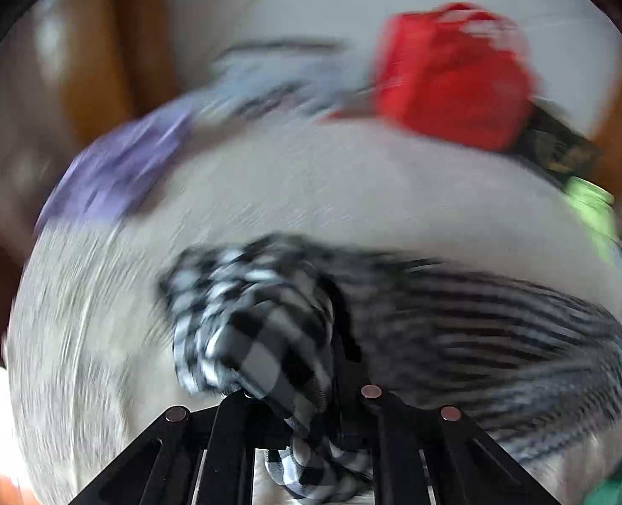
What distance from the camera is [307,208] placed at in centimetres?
34.2

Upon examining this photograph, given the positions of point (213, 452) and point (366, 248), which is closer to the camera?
point (213, 452)

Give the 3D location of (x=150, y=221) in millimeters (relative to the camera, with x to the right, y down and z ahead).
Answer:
(-225, -47, 317)

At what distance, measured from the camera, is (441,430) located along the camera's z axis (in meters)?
0.05

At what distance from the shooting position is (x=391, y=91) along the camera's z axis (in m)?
0.38

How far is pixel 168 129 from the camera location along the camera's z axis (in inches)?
14.79

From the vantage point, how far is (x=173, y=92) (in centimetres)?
62.2

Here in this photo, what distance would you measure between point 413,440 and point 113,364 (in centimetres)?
30.5

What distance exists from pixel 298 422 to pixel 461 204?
419 millimetres

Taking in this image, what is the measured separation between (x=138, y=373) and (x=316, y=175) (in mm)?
352

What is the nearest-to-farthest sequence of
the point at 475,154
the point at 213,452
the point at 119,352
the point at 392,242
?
the point at 213,452, the point at 119,352, the point at 392,242, the point at 475,154

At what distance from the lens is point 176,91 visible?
621 millimetres

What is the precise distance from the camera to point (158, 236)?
30.5 centimetres

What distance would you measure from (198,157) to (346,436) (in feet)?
1.46

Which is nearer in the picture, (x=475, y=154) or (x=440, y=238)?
(x=440, y=238)

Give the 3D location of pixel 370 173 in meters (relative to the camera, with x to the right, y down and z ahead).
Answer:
(0.093, -0.124, 0.391)

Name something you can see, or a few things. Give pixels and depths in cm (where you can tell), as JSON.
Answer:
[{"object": "pale table", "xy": [351, 198], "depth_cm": 35.7}, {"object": "black-and-white checked cloth", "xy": [258, 329]}]

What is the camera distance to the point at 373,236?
0.32m
